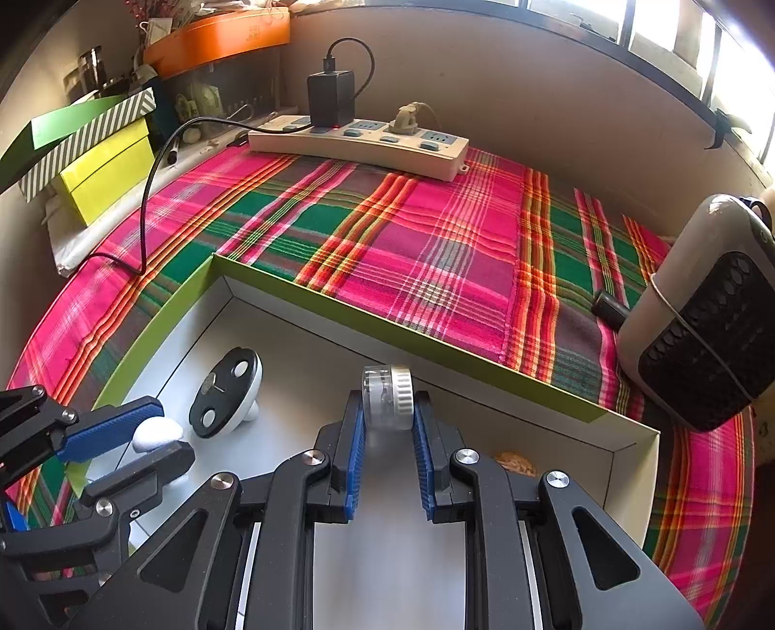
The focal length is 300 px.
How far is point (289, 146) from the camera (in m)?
0.28
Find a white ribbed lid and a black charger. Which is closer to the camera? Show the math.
White ribbed lid: pixel (402, 397), depth ≈ 10.5 cm
Black charger: pixel (330, 99), depth ≈ 23.9 cm
Comparison: 10.5 < 23.9
Answer: white ribbed lid
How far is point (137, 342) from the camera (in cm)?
10.3
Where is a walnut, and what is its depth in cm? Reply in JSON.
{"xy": [515, 463], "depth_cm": 11.3}
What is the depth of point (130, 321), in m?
0.15
